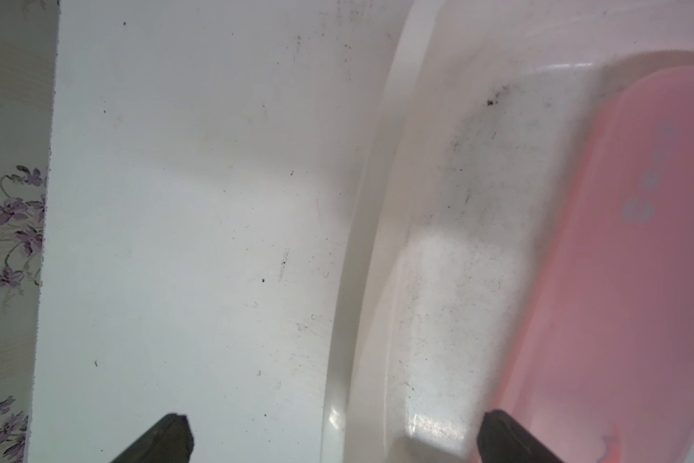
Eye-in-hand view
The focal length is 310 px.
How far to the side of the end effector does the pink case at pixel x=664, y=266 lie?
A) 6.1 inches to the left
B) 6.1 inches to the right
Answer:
B
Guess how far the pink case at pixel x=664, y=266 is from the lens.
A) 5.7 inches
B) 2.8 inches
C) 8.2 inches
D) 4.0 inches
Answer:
A
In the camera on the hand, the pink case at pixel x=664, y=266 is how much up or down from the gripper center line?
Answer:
0.7 inches up
